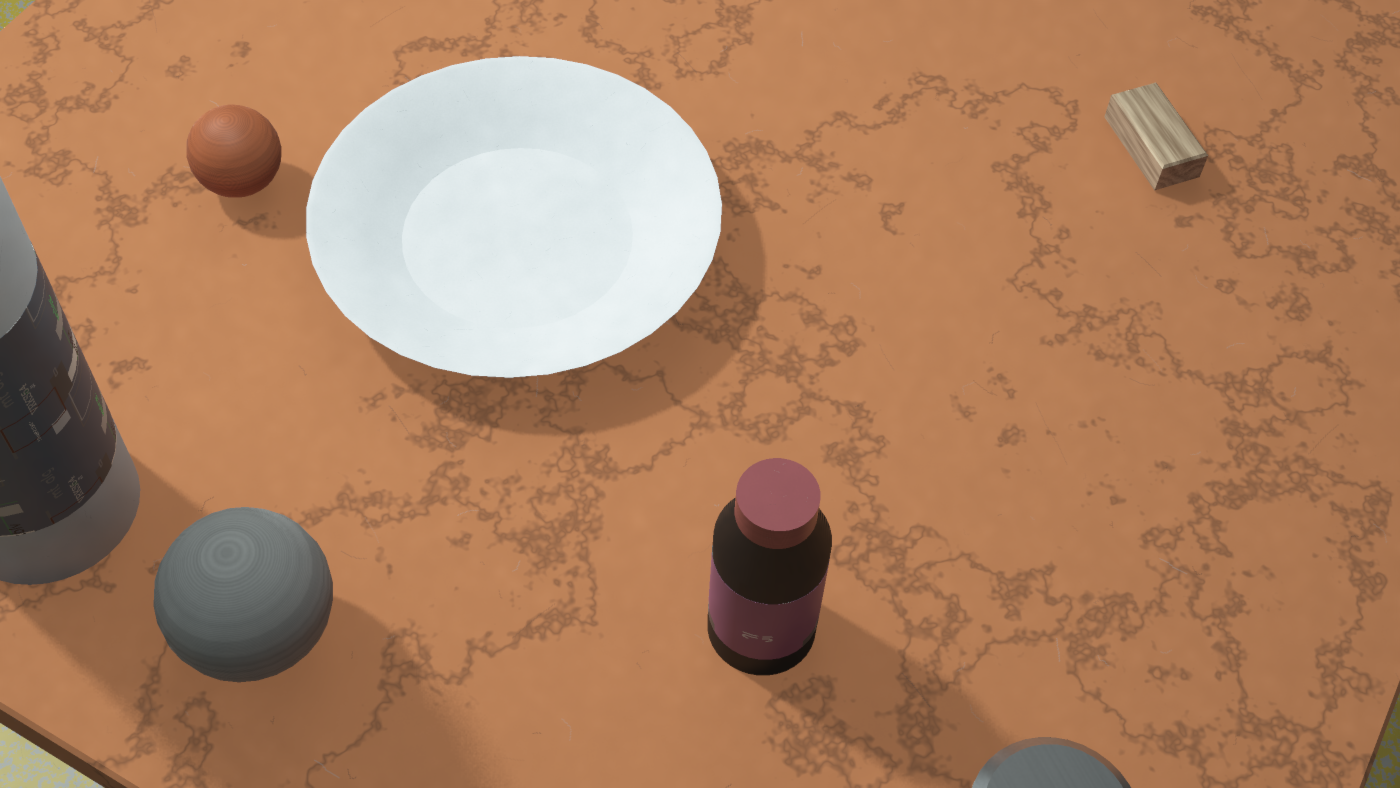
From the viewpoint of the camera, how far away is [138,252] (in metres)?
0.802

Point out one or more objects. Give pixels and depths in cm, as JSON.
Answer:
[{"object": "block", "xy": [1155, 136], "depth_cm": 83.5}, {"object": "ball", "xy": [243, 594], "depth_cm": 63.8}]

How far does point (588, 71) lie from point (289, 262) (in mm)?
169

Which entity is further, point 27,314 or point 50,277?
point 50,277

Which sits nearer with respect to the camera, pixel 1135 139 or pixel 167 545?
pixel 167 545

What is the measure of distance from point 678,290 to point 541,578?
14.5 centimetres

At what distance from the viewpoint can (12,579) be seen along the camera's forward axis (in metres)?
0.704

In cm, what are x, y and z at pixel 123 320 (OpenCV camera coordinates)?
(-25.8, -3.3, 78.1)

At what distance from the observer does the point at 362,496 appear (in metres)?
0.734

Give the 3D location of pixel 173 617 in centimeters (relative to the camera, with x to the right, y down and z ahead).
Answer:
(-19.4, 8.2, 64.3)

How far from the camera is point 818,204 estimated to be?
2.720ft

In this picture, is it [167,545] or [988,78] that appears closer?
[167,545]

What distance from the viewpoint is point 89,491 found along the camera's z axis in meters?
0.681

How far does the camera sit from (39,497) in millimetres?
660

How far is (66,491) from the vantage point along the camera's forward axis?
669 mm

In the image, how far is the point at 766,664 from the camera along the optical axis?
68.5cm

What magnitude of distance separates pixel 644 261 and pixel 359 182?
0.452ft

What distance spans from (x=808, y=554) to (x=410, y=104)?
331 millimetres
